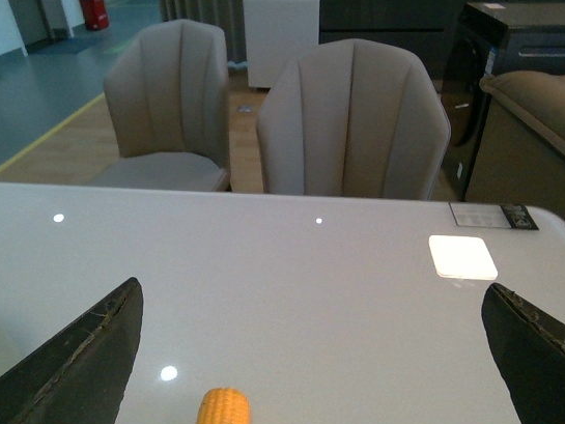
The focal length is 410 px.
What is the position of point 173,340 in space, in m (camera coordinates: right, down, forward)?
(-0.139, 0.164, 0.527)

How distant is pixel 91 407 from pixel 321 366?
44.9 centimetres

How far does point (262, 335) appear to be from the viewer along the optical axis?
536 mm

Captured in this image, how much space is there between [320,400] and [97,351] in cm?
42.4

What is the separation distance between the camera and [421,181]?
3.246 feet

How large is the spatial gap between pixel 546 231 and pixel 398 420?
0.477 metres

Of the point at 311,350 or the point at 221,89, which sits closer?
the point at 311,350

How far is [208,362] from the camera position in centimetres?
49.7

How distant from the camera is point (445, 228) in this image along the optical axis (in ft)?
2.400

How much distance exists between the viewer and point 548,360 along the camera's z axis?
7.9cm

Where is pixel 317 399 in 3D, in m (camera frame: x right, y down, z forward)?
(0.038, 0.206, 0.456)

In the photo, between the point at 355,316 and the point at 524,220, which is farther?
the point at 524,220

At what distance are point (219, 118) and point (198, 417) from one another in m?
1.081

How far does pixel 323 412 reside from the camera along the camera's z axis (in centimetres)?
44.4

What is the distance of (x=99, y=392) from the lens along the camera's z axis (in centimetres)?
8.0

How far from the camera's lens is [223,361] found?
0.499m

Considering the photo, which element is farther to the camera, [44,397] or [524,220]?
[524,220]

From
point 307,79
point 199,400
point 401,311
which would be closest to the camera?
point 199,400

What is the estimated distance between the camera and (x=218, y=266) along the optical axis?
2.141 ft

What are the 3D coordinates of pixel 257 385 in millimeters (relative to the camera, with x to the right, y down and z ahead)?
(-28, 195, 468)

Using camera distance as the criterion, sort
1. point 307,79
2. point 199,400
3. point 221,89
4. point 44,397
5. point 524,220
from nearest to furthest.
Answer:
1. point 44,397
2. point 199,400
3. point 524,220
4. point 307,79
5. point 221,89

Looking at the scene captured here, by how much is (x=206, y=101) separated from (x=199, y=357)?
97.4 centimetres
